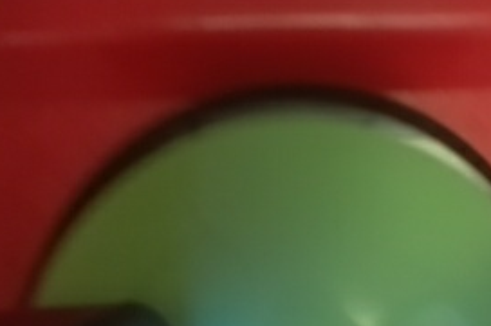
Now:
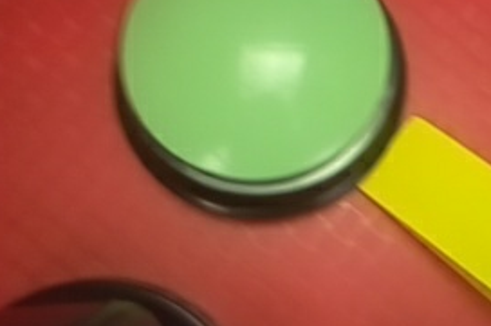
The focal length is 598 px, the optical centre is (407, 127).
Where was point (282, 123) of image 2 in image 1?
out of view
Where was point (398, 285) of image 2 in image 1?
out of view
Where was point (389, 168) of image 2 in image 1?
out of view
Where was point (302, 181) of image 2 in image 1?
out of view
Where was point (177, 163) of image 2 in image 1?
out of view
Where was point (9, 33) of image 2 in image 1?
out of view
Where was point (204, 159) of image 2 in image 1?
out of view
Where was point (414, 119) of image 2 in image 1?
out of view
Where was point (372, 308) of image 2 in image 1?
out of view
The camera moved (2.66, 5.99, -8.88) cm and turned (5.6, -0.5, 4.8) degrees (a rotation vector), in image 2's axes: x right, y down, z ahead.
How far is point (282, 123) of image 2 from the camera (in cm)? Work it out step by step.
In image 1: out of view, so can't triangulate
Depth ≈ 15.0 cm
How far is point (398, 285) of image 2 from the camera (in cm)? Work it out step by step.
In image 1: out of view, so can't triangulate
Depth ≈ 18.0 cm
